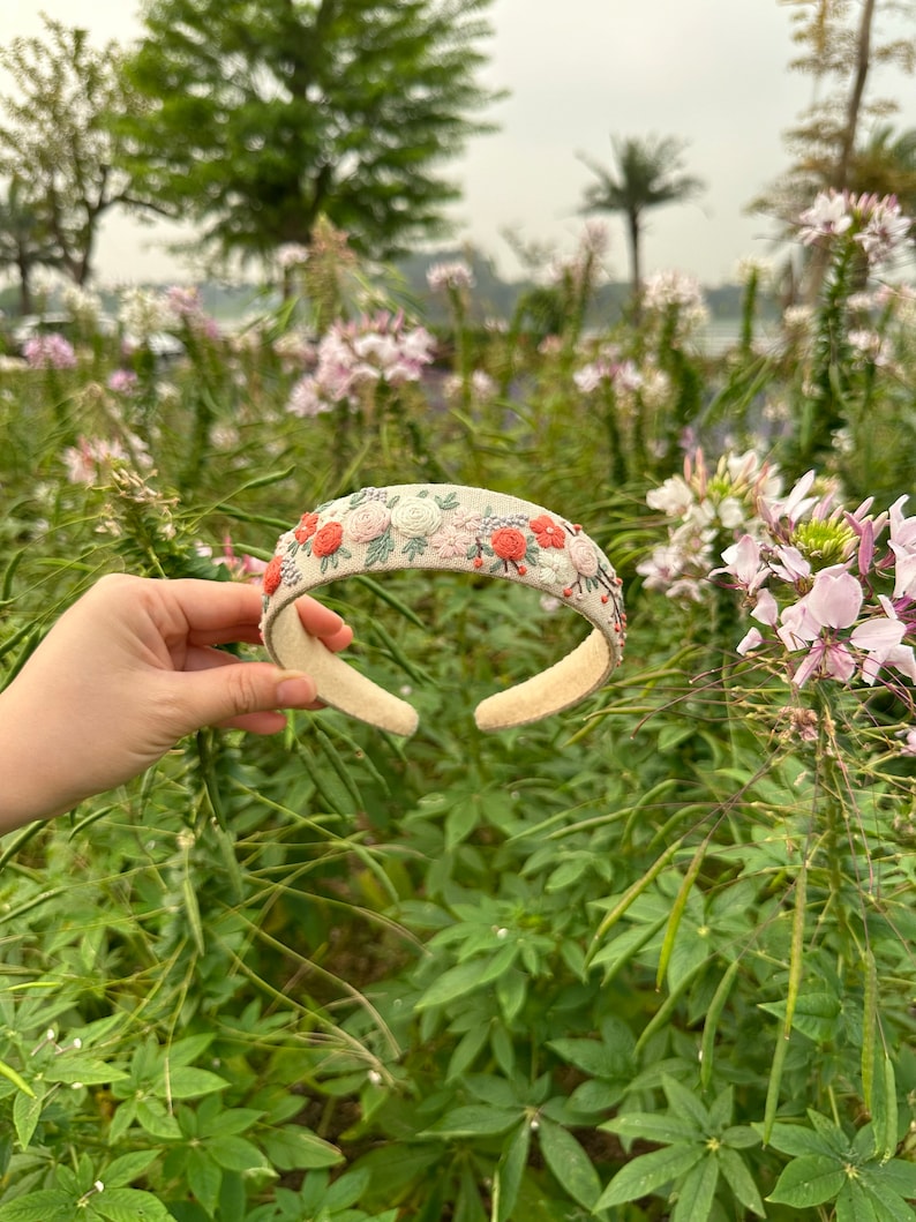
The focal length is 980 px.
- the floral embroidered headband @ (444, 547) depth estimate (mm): 438
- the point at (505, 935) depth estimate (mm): 550
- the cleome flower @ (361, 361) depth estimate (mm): 771
